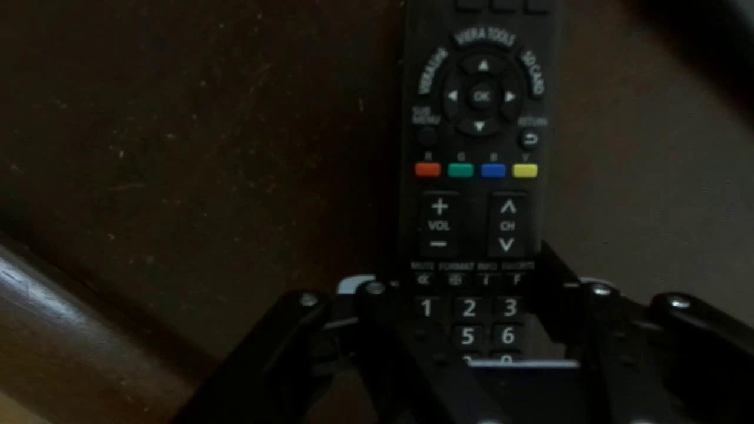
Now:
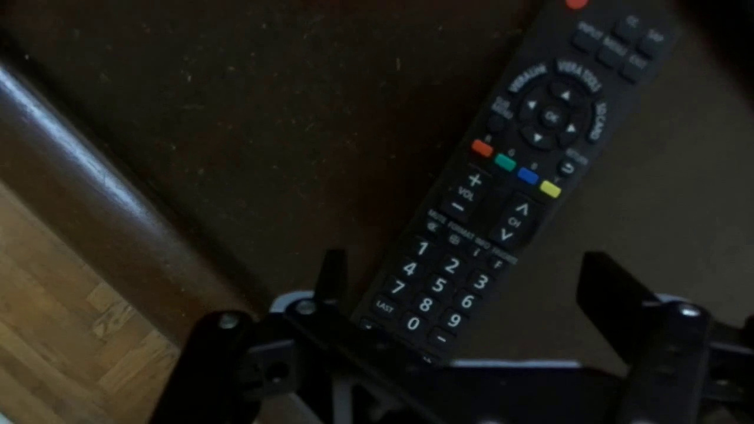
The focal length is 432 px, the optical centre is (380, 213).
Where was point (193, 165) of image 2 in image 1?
[139, 253]
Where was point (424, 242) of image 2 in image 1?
[425, 301]
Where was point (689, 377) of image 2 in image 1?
on the gripper
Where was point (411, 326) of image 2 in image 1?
hidden
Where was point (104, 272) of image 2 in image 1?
[40, 408]
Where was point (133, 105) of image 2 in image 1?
[55, 196]
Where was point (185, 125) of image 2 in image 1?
[123, 209]
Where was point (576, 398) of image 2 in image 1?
on the gripper
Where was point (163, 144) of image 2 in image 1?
[98, 236]
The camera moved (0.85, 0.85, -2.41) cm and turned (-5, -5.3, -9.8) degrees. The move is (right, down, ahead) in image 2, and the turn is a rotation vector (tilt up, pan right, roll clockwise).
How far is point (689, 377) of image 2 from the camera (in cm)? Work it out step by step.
Match in image 1: it moves with the camera, so can't triangulate
Depth: about 8.4 cm
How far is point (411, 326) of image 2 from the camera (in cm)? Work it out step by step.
Match in image 1: hidden, so can't triangulate
Depth: about 18.9 cm
